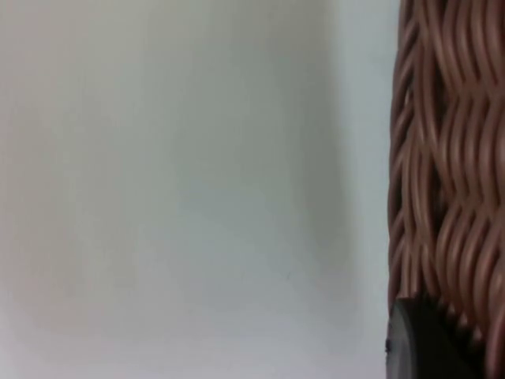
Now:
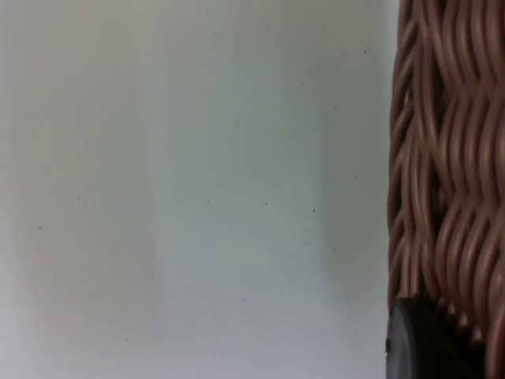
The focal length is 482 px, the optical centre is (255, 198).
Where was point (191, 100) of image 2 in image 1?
[166, 191]
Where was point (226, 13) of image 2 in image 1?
[193, 112]
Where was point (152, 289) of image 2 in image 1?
[141, 368]
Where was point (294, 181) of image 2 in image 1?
[267, 252]
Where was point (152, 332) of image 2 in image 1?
out of view
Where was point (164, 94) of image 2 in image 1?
[141, 189]
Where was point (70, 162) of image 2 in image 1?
[59, 260]
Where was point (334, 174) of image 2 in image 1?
[304, 242]
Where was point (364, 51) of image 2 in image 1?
[322, 128]
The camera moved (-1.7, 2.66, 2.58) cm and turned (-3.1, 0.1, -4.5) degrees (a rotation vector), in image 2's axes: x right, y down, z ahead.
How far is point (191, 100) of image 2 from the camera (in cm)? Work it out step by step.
Match in image 1: (166, 191)
Lens distortion: small
Without the rotation = (166, 191) rotated by (3.1, -0.1, 4.5) degrees = (167, 158)
Parallax in y = 158 − 100 = 58 px
Pixels from centre = 158 − 198 = -40 px
Depth = (focal length × move down − pixels from centre × move ahead) / parallax = (482 × 2.66 − (-40) × 2.58) / 58 = (1282.12 − (-103.2)) / 58 = 1385.32 / 58 = 23.9 cm
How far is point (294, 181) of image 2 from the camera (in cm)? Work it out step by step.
Match in image 1: (267, 252)
Lens distortion: small
Without the rotation = (267, 252) rotated by (3.1, -0.1, 4.5) degrees = (263, 226)
Parallax in y = 226 − 181 = 45 px
Pixels from centre = 226 − 198 = 28 px
Depth = (focal length × move down − pixels from centre × move ahead) / parallax = (482 × 2.66 − 28 × 2.58) / 45 = (1282.12 − 72.24) / 45 = 1209.88 / 45 = 26.9 cm
